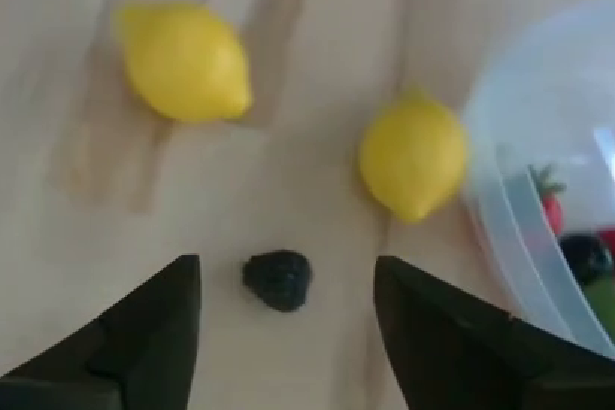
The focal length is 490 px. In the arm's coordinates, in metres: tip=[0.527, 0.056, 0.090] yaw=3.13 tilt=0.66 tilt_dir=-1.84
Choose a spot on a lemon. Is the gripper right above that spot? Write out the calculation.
Lemon: pixel (185, 55)
Where the gripper would land: (236, 301)
Offset right in the image ~ -0.026 m
Offset up in the image ~ 0.085 m
Image right, in the arm's axes = (cos(yaw), sin(yaw)) = (cos(3.13), sin(3.13)) = (-1.000, 0.012)
Image up, in the arm's axes = (-sin(yaw), cos(yaw)) = (-0.012, -1.000)
Move = offset right * image right + offset up * image up = -0.026 * (-1.000, 0.012) + 0.085 * (-0.012, -1.000) = (0.025, -0.085) m
Target = tip + move = (0.527, 0.056) + (0.025, -0.085) = (0.552, -0.029) m
Distance to move = sqrt(0.025**2 + (-0.085)**2) = 0.089 m
Lined up (within 0.02 m)? 0.089 >= 0.02, so no
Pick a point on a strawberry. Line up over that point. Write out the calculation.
Strawberry: pixel (553, 207)
Where the gripper would land: (236, 301)
Offset right in the image ~ 0.129 m
Offset up in the image ~ 0.037 m
Image right, in the arm's axes = (cos(yaw), sin(yaw)) = (cos(3.13), sin(3.13)) = (-1.000, 0.012)
Image up, in the arm's axes = (-sin(yaw), cos(yaw)) = (-0.012, -1.000)
Move = offset right * image right + offset up * image up = 0.129 * (-1.000, 0.012) + 0.037 * (-0.012, -1.000) = (-0.129, -0.035) m
Target = tip + move = (0.527, 0.056) + (-0.129, -0.035) = (0.398, 0.021) m
Distance to move = sqrt((-0.129)**2 + (-0.035)**2) = 0.134 m
Lined up before moving (within 0.02 m)? 0.134 >= 0.02, so no
